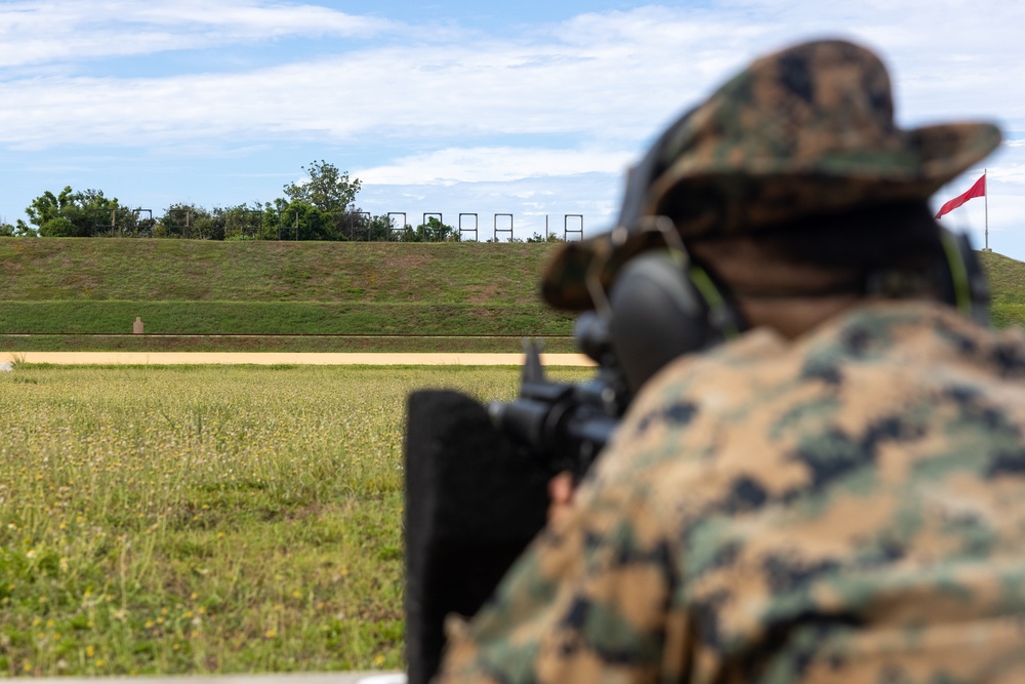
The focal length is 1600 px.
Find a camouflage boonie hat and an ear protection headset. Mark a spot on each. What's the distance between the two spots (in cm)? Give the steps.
Camouflage boonie hat: pixel (776, 160), depth: about 100.9 cm
Ear protection headset: pixel (707, 308), depth: about 103.7 cm
Gap in the image plane: about 10.1 cm
Depth gap = 103.7 - 100.9 = 2.8 cm
Total distance = sqrt(gap in the image plane^2 + depth gap^2) = sqrt(10.1^2 + 2.8^2) = 10.5 cm
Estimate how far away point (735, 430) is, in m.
0.912
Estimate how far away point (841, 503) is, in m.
0.900
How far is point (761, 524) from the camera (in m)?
0.890
